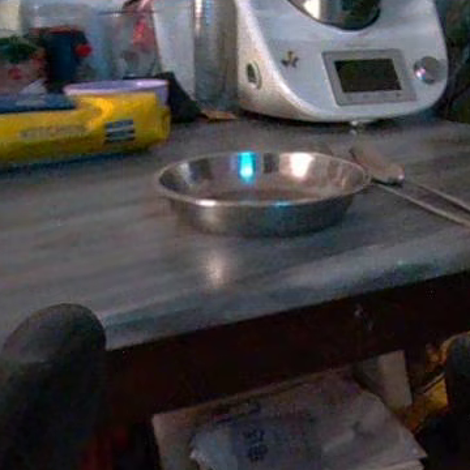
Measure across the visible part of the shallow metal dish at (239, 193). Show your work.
True size ≈ 12.7 cm
Opposite edges: (162, 193), (355, 193)
Apparent size = 355 - 162 = 193 px
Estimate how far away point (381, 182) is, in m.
0.443
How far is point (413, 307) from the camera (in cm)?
32.9
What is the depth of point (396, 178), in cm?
44.2
